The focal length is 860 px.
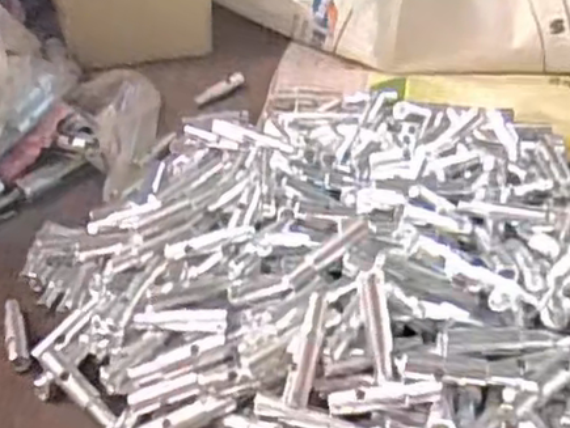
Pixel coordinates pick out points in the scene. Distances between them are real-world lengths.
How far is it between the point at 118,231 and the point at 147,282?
8.6cm

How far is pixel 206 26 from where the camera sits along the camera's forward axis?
2.530 ft

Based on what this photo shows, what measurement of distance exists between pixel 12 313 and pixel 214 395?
148mm

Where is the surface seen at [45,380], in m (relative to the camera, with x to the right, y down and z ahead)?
(-0.124, 0.086, 0.439)

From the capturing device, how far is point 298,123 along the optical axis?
61.5 centimetres

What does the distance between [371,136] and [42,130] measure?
0.232 meters

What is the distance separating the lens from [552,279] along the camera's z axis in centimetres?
43.2

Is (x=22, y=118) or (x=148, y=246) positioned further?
(x=22, y=118)

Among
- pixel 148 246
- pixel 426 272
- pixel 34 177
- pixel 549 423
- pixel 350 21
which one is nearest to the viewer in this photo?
pixel 549 423

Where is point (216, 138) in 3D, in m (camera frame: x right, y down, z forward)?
(-0.048, -0.054, 0.607)

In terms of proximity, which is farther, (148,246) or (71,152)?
(71,152)

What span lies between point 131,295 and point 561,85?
41.4cm

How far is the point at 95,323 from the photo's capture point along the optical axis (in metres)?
0.464

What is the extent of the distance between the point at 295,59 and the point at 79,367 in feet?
1.272

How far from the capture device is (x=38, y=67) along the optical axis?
63.2 cm

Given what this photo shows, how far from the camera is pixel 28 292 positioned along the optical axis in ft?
1.652

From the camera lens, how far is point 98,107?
0.653 m

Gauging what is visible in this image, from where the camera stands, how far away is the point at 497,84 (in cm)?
70.1

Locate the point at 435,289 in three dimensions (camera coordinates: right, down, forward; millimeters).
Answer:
(71, 36, 417)

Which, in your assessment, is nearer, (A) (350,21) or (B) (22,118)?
(B) (22,118)

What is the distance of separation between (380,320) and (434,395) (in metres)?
0.040

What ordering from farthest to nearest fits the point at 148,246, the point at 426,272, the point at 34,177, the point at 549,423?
the point at 34,177 > the point at 148,246 > the point at 426,272 > the point at 549,423

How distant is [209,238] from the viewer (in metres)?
0.467
